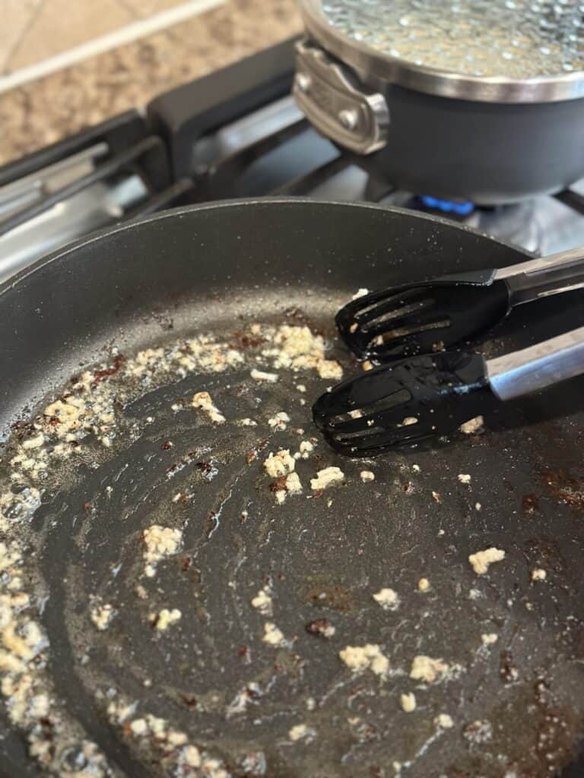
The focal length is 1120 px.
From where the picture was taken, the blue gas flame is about 75 cm away.
